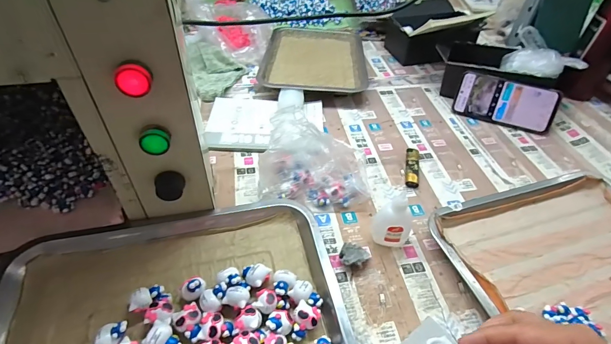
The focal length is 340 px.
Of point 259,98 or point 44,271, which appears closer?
point 44,271

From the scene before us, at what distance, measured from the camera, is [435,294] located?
0.391 metres

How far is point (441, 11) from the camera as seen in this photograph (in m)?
0.805

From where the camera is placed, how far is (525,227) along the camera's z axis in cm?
46.0

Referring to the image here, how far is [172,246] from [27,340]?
0.501 ft

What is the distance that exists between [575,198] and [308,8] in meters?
0.709

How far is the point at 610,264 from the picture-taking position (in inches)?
16.61

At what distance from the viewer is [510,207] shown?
0.479 metres

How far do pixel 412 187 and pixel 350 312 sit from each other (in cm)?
21.5

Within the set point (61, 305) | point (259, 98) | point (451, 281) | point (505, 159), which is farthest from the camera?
point (259, 98)

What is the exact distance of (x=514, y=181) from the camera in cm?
51.5

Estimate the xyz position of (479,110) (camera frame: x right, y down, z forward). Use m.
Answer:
(0.312, -0.110, 0.616)

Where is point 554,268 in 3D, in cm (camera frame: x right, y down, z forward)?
(30.4, 11.7, 42.0)

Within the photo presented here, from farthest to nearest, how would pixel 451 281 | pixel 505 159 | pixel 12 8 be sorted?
pixel 505 159, pixel 451 281, pixel 12 8

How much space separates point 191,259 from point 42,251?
0.511ft

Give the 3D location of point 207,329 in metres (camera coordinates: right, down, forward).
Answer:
(-0.093, 0.151, 0.329)

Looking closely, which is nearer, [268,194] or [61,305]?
[61,305]

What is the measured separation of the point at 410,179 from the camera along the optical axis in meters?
0.503

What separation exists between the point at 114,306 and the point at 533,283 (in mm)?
467

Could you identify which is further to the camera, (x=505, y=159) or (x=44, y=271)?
(x=505, y=159)

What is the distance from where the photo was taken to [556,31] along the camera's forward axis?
2.224ft

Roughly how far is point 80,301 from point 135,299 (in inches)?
2.56

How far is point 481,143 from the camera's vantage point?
58.1 centimetres
